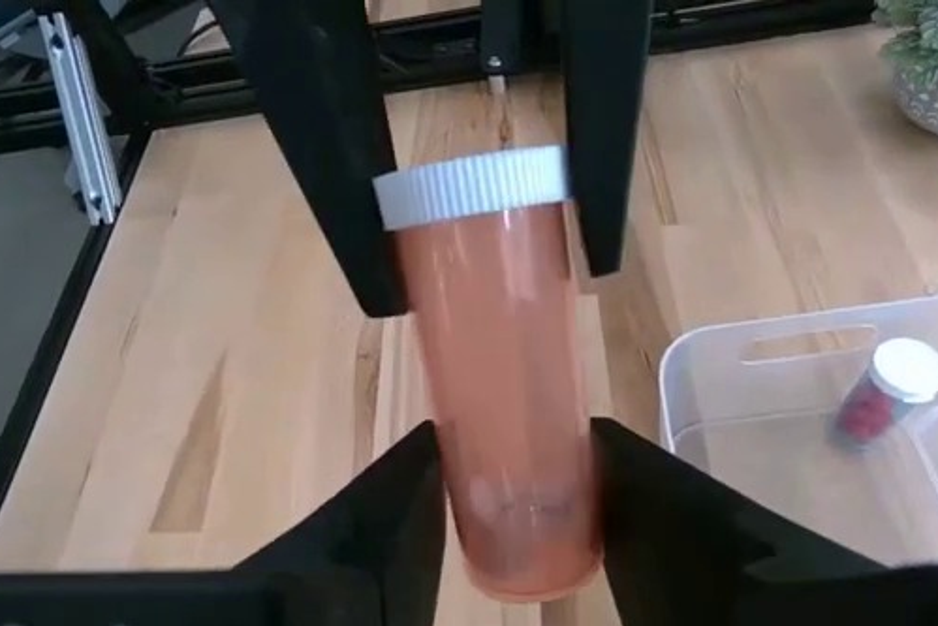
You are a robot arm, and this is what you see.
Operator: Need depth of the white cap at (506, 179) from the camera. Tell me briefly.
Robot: In camera coordinates, the white cap at (506, 179) has a depth of 75 mm.
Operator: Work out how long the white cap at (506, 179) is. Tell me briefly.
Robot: The length of the white cap at (506, 179) is about 25 mm.
